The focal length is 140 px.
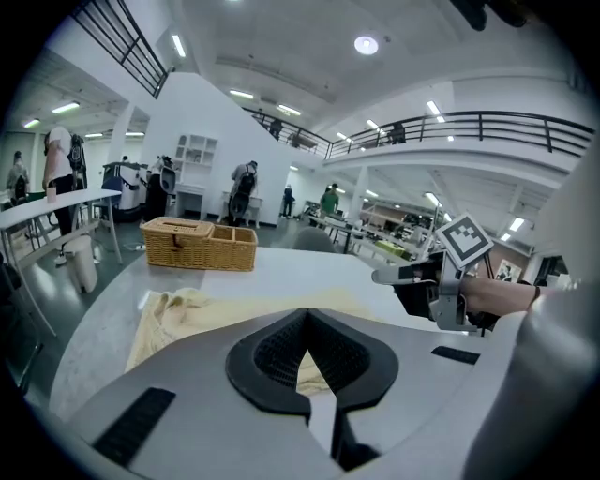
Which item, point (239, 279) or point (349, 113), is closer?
point (239, 279)

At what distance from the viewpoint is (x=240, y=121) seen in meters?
2.684

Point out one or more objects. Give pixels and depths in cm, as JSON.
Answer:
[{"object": "pants", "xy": [188, 314], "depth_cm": 17.8}, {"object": "table", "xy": [300, 267], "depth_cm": 50.9}, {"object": "wicker basket", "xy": [199, 245], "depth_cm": 30.2}]

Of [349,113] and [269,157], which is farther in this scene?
[349,113]

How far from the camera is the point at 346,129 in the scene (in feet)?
20.960

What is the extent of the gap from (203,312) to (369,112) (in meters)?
7.593

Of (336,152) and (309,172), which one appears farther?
(309,172)

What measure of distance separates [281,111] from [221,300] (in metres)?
9.205

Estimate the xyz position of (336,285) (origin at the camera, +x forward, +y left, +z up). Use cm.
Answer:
(45.1, -10.4, -15.6)

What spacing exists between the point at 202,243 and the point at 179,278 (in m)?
0.102

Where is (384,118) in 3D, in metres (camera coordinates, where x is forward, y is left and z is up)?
(4.463, -3.401, 5.116)

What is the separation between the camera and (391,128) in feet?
10.449

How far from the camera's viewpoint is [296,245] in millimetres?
901

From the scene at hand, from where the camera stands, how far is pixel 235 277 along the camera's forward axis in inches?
13.69

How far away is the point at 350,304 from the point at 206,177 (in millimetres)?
3771

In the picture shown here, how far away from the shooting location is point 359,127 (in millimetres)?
5892

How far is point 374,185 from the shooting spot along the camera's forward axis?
5153 mm

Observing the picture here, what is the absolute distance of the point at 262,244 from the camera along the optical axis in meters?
2.610
